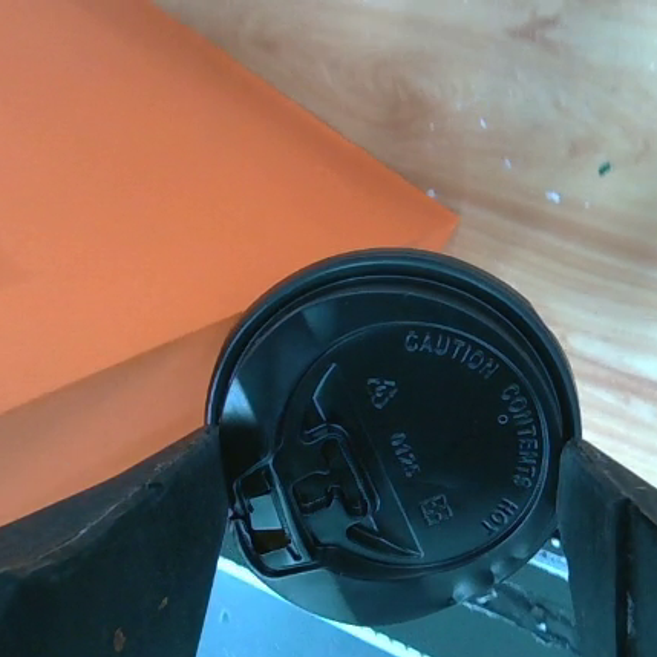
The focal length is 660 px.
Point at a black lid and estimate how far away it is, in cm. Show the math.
Pixel: (395, 409)
Edges: (357, 252), (437, 609)
Size in the image = sqrt((437 - 357)**2 + (609 - 252)**2) = 366 px
Real size ~ 8.1 cm
Depth = focal length * real size / size in the image = 660 * 8.1 / 366 = 14.6 cm
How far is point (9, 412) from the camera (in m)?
0.144
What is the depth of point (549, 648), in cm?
37.9
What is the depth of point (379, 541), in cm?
14.4
